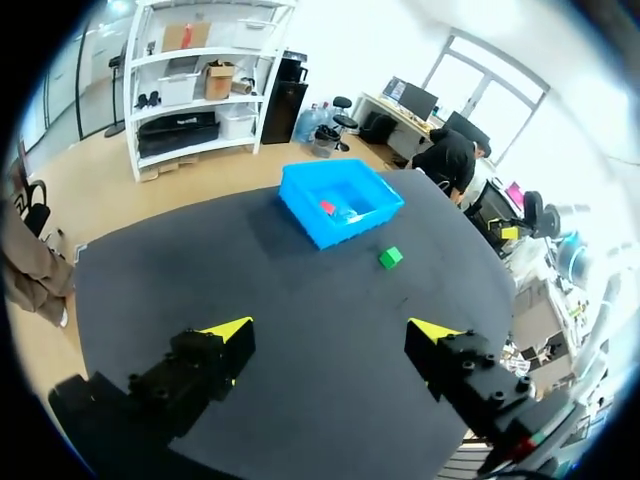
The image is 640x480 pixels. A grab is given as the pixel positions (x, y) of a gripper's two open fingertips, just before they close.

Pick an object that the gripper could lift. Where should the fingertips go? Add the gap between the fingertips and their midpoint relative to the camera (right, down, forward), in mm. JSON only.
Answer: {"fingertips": [[373, 252], [397, 273]], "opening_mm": 64, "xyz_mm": [110, 36, 403]}

